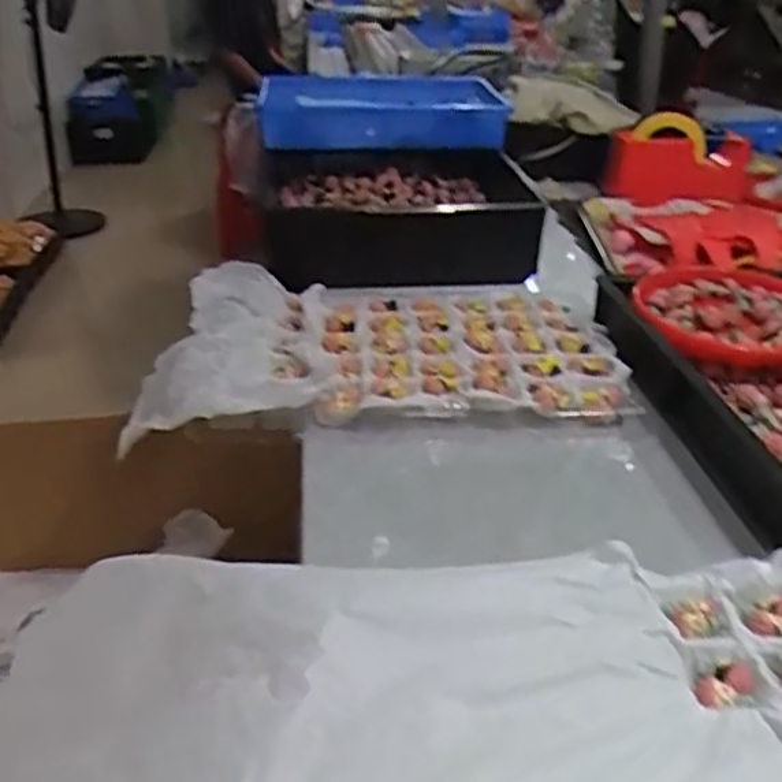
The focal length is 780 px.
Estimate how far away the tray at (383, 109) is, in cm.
118.3
